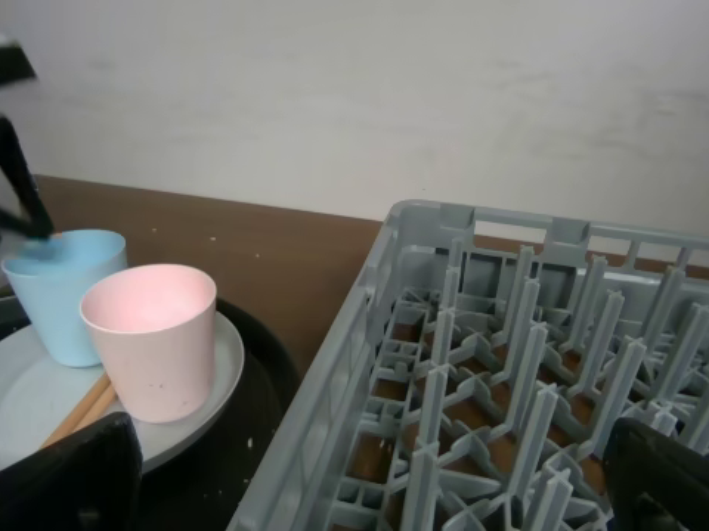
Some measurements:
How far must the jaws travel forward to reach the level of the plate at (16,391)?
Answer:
19.3 cm
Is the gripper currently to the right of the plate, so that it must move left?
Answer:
Yes
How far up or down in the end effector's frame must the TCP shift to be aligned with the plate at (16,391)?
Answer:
Down by 15.0 cm
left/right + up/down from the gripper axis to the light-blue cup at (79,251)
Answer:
Left by 22.1 cm, then down by 7.2 cm
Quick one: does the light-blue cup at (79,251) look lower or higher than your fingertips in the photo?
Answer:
Higher
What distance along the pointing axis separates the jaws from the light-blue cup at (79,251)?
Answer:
26.3 cm
